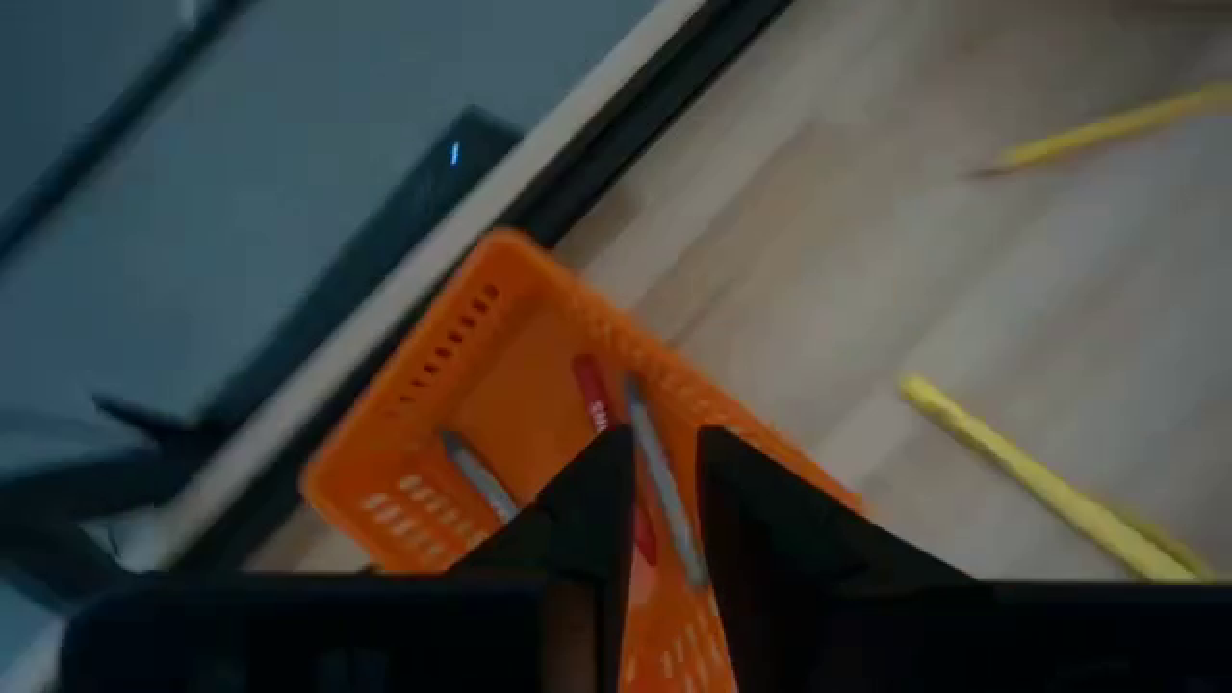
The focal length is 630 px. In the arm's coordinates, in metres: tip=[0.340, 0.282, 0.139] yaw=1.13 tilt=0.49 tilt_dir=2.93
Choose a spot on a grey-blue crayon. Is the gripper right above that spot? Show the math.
Grey-blue crayon: pixel (674, 518)
Spot straight below the gripper: (689, 444)
Gap right in the image ≈ -0.006 m
Gap up in the image ≈ -0.028 m
Image right, in the arm's axes = (cos(yaw), sin(yaw)) = (cos(1.13), sin(1.13)) = (0.427, 0.904)
Image up, in the arm's axes = (-sin(yaw), cos(yaw)) = (-0.904, 0.427)
Move = gap right * image right + gap up * image up = -0.006 * (0.427, 0.904) + (-0.028) * (-0.904, 0.427) = (0.023, -0.017) m
Target = tip + move = (0.340, 0.282) + (0.023, -0.017) = (0.363, 0.265) m
Length of the move = sqrt(0.023^2 + (-0.017)^2) = 0.029 m
Lined up (within 0.02 m)? 0.029 >= 0.02, so no
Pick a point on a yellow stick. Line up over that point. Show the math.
Yellow stick: pixel (1084, 513)
Spot straight below the gripper: (689, 444)
Gap right in the image ≈ 0.143 m
Gap up in the image ≈ -0.025 m
Image right, in the arm's axes = (cos(yaw), sin(yaw)) = (cos(1.13), sin(1.13)) = (0.427, 0.904)
Image up, in the arm's axes = (-sin(yaw), cos(yaw)) = (-0.904, 0.427)
Move = gap right * image right + gap up * image up = 0.143 * (0.427, 0.904) + (-0.025) * (-0.904, 0.427) = (0.084, 0.119) m
Target = tip + move = (0.340, 0.282) + (0.084, 0.119) = (0.424, 0.401) m
Length of the move = sqrt(0.084^2 + 0.119^2) = 0.146 m
Lined up to begin with (within 0.02 m)? 0.146 >= 0.02, so no
